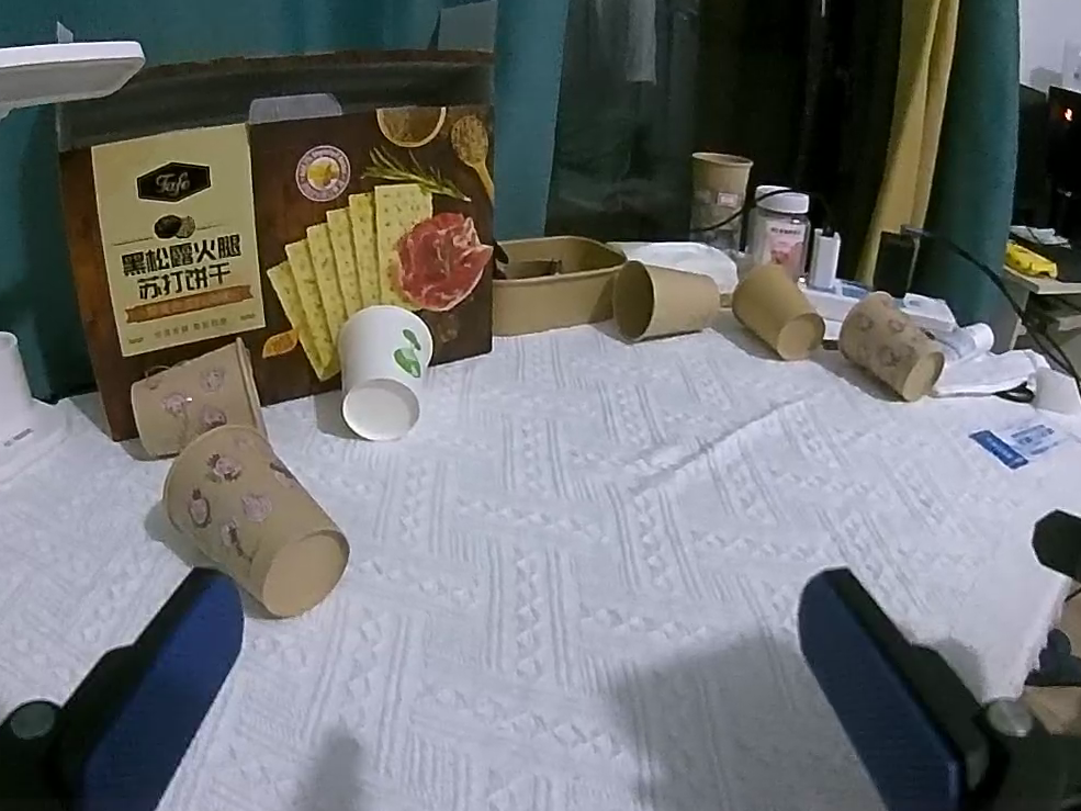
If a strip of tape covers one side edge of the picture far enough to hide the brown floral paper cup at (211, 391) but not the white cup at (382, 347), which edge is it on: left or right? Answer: Left
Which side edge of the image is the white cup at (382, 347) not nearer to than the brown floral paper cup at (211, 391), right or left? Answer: Left
